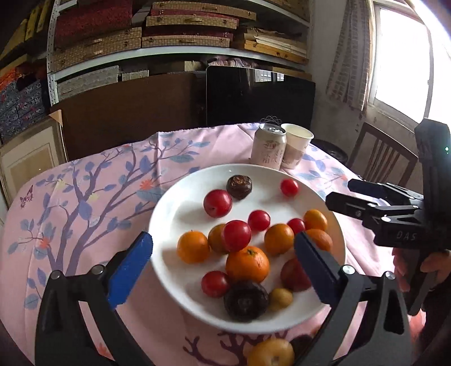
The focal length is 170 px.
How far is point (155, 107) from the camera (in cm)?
84.2
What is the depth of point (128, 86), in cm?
71.4
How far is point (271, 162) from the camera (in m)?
0.322
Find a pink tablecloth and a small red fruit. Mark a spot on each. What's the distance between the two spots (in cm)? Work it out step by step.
Pink tablecloth: at (93, 180), depth ≈ 28.2 cm
Small red fruit: at (289, 187), depth ≈ 26.4 cm
Gap in the image plane ≈ 37.1 cm
Depth gap = 28.2 - 26.4 = 1.8 cm
Distance = √(gap in the image plane² + depth gap²) = √(37.1² + 1.8²) = 37.1 cm
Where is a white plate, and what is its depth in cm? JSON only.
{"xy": [169, 217], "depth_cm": 21.5}
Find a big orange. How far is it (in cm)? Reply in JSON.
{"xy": [247, 264], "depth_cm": 15.1}
